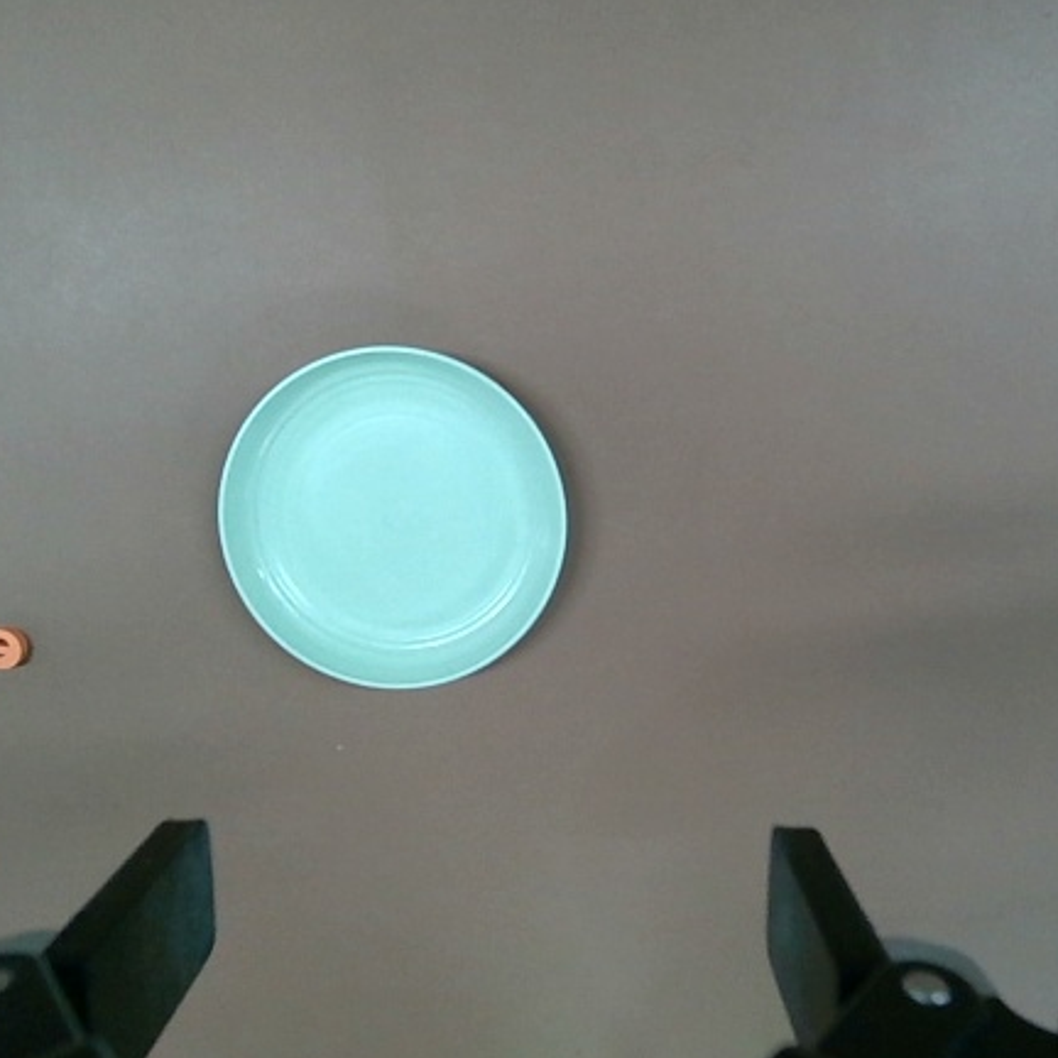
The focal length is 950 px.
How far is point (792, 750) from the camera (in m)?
0.59
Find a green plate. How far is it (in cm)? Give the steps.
Position in the image: (390, 493)
Endpoints: (219, 516), (564, 516)
Span in the image = 564 - 219 = 345 px
True span ≈ 19.7 cm
Depth = focal length × true span / span in the image = 950 × 19.7 / 345 = 54.2 cm
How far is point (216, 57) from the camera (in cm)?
52.0
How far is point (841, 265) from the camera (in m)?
0.54
